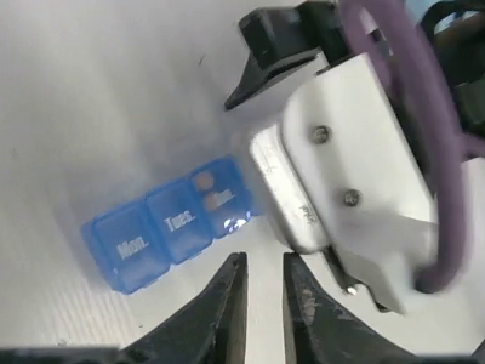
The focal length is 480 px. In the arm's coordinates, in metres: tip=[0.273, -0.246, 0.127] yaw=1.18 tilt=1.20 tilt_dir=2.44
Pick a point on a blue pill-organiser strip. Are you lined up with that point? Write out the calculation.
Blue pill-organiser strip: pixel (154, 232)
Spot straight below the gripper: (141, 277)
Offset right in the picture: about 0.006 m
Offset up in the picture: about 0.021 m
Picture right, in the arm's axes = (cos(yaw), sin(yaw)) = (cos(1.18), sin(1.18)) = (0.381, 0.925)
Picture up, in the arm's axes = (-sin(yaw), cos(yaw)) = (-0.925, 0.381)
Move = offset right * picture right + offset up * picture up = 0.006 * (0.381, 0.925) + 0.021 * (-0.925, 0.381) = (-0.017, 0.014) m
New position = tip + move = (0.273, -0.246) + (-0.017, 0.014) = (0.256, -0.232) m
Distance to move = sqrt((-0.017)^2 + 0.014^2) = 0.022 m
Lined up (within 0.02 m)? 0.022 >= 0.02, so no
